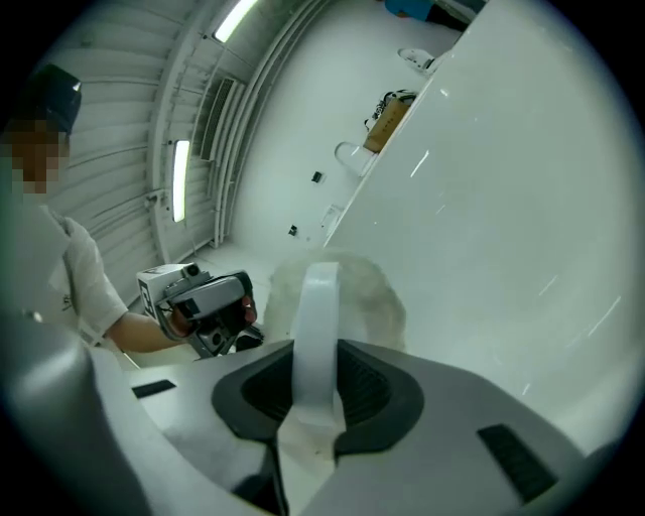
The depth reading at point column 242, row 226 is 305 centimetres.
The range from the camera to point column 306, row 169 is 224 centimetres.
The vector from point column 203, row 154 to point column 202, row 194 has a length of 84 centimetres.
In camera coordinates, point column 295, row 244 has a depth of 310 centimetres.
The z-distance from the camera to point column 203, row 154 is 159 centimetres.
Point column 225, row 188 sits 231 centimetres from the camera.
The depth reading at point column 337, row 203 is 246 centimetres.
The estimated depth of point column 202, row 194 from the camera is 222 centimetres.
